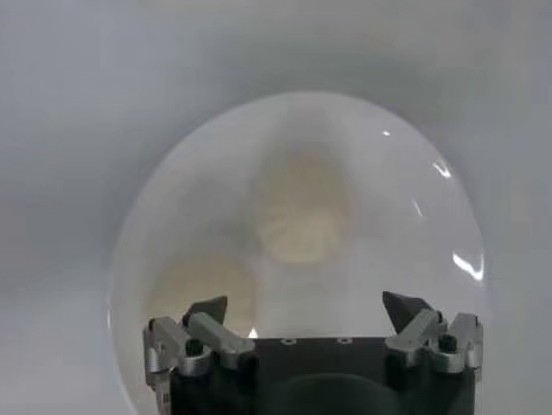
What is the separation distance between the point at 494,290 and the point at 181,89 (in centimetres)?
33.8

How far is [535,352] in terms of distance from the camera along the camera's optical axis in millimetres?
379

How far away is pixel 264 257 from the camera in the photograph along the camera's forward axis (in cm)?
30.4

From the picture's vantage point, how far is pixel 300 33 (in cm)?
31.6

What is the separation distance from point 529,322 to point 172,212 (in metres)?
0.364

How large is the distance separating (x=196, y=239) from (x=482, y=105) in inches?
11.52

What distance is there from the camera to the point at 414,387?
0.137 m

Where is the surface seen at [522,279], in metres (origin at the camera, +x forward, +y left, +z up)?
(0.373, -0.247, -0.073)

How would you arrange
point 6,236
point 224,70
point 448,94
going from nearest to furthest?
point 6,236 < point 224,70 < point 448,94

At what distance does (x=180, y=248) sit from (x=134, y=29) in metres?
0.163

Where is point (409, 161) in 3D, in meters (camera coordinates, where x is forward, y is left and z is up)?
(0.315, -0.110, 0.038)

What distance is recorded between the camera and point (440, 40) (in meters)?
0.349

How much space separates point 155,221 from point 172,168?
39mm

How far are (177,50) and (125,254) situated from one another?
155mm

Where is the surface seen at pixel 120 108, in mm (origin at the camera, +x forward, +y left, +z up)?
(283, 112, 72)

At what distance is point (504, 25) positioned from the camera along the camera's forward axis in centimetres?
36.7

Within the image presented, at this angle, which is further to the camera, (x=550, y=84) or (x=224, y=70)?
(x=550, y=84)

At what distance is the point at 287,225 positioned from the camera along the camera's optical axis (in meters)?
0.308

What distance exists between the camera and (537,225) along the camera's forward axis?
37.8 cm

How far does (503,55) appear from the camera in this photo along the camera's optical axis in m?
0.366

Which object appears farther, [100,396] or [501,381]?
[501,381]

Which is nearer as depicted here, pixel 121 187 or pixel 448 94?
pixel 121 187

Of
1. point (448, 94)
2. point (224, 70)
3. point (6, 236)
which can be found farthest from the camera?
point (448, 94)
